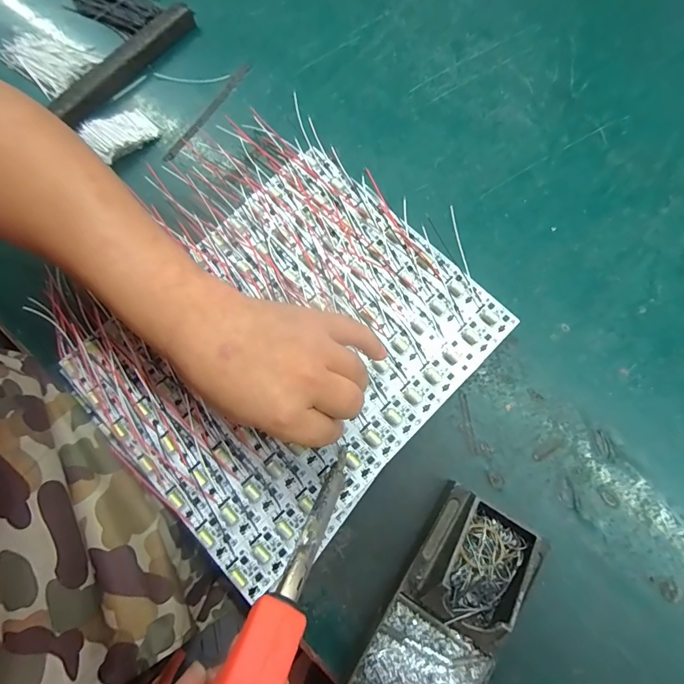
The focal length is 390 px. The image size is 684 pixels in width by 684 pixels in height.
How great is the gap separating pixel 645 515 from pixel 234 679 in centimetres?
30.1

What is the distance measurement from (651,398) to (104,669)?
0.43m

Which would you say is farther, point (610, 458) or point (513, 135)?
point (513, 135)

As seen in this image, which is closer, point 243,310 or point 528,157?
point 243,310

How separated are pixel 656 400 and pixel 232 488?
34.1cm

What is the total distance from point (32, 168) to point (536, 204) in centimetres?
38.8

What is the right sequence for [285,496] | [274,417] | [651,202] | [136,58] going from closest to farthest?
[274,417]
[285,496]
[651,202]
[136,58]

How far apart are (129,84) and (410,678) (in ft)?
1.93

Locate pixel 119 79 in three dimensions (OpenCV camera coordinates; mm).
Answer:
(-235, -277, 414)

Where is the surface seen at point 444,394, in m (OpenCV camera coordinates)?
(0.080, 0.041, 0.306)

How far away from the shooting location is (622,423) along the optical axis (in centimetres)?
31.3

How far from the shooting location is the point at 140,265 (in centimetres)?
22.9

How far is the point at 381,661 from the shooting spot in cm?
26.9

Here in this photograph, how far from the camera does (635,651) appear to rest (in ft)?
0.90

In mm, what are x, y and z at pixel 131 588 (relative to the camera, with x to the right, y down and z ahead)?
(-146, 171, 271)

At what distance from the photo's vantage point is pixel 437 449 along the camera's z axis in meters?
0.31

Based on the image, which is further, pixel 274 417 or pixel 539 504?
pixel 539 504

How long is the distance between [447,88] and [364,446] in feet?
1.22

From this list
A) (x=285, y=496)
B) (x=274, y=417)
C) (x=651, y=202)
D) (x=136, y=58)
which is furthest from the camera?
(x=136, y=58)

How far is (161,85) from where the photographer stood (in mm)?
420

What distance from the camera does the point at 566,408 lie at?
1.041 ft

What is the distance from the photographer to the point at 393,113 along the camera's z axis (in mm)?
402

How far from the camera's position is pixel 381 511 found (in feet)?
1.00
